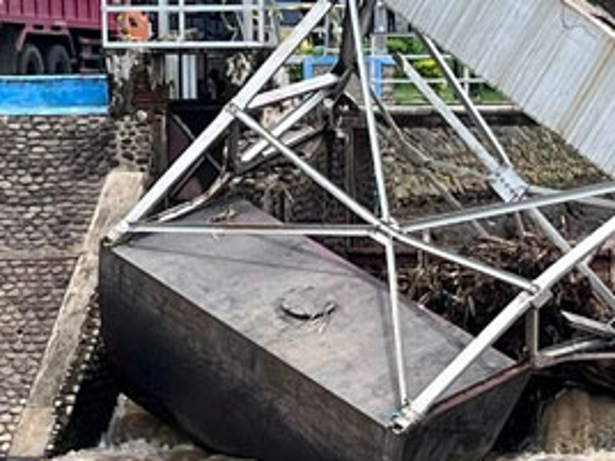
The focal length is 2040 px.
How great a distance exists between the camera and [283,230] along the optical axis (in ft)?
58.7

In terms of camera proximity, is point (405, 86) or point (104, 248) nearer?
point (104, 248)

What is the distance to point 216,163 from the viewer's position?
20128 mm

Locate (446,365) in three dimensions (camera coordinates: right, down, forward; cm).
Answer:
(113, 111, 1661)

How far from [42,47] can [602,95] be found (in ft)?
48.5

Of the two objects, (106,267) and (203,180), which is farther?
(203,180)

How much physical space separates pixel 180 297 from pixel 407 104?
9532mm

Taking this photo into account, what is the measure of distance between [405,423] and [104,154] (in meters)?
6.75

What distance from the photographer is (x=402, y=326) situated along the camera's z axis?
1700 cm

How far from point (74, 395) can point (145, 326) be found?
1155mm

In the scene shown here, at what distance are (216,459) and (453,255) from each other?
3.05m

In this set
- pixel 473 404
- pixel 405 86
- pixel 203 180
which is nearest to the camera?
pixel 473 404

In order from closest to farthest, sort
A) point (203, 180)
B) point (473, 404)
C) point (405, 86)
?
point (473, 404) → point (203, 180) → point (405, 86)

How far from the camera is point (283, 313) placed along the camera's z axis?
56.0 feet

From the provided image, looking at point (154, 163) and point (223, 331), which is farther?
point (154, 163)

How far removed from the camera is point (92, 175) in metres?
21.5

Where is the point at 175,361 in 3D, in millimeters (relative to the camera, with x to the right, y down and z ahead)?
(-1144, 1139, 17830)

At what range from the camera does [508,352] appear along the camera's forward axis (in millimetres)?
17783

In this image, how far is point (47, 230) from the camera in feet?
67.7

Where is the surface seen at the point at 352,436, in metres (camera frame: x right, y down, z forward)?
(0.36, 1.66, 16.38)

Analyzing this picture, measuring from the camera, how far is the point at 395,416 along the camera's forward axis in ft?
52.7

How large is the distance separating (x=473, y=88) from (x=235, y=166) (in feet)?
47.0

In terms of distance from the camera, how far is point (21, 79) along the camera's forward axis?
22.5m
